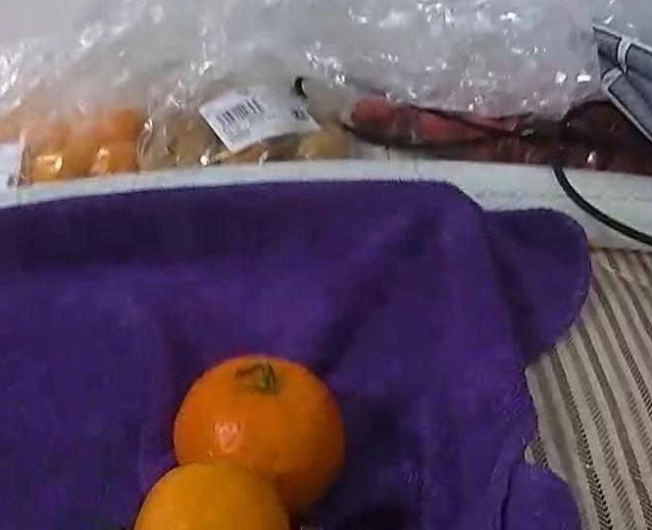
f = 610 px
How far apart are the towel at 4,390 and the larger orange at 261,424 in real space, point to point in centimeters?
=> 11.7 cm
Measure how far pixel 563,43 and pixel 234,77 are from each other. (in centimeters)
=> 16.9 cm
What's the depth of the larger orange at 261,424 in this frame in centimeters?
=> 13.5 cm
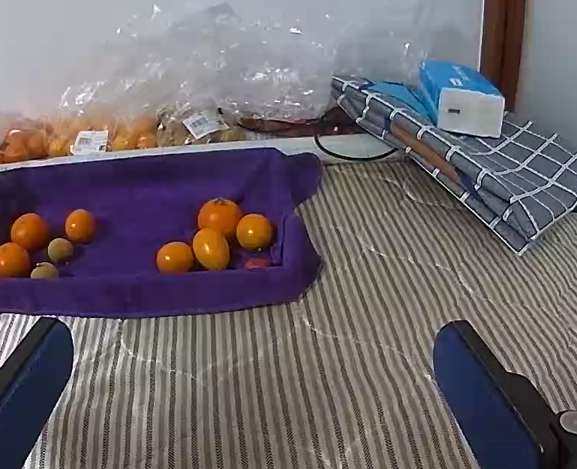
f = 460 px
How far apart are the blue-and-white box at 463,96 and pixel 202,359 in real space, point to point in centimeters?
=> 41.8 cm
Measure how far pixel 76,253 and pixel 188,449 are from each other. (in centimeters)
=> 24.5 cm
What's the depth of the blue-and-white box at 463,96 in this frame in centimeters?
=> 51.6 cm
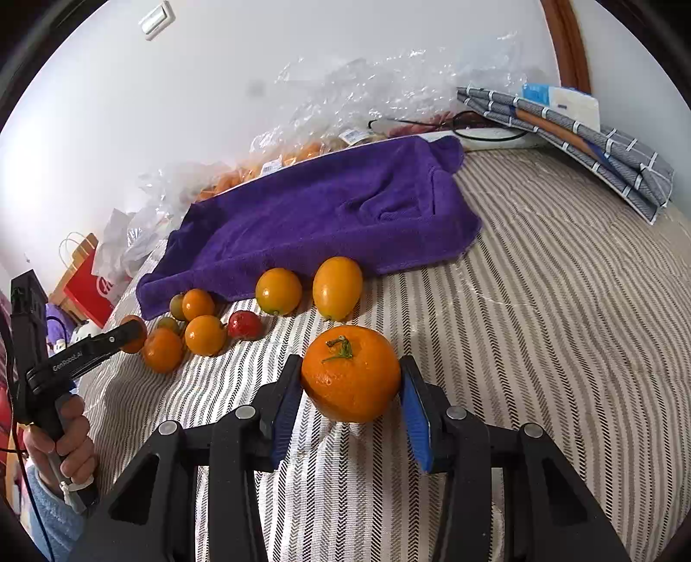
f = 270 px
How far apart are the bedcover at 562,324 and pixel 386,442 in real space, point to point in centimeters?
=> 11.6 cm
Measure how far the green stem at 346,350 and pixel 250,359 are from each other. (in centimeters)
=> 9.9 cm
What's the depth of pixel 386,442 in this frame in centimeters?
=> 10.9 cm
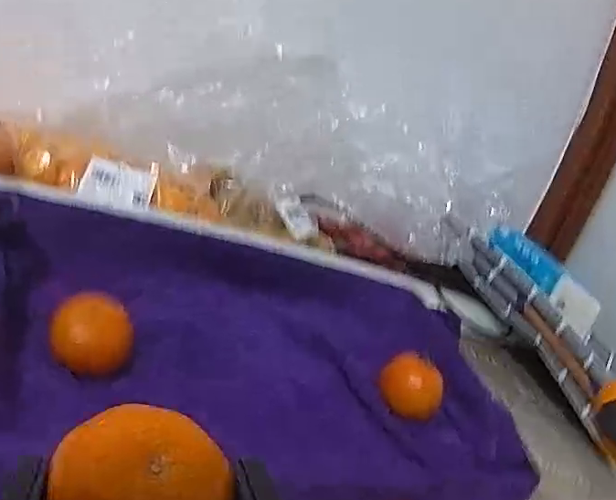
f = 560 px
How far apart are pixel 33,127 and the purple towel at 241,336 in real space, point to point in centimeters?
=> 24.8 cm
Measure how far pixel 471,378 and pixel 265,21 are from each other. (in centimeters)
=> 36.7 cm
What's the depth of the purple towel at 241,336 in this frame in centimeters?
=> 35.3 cm
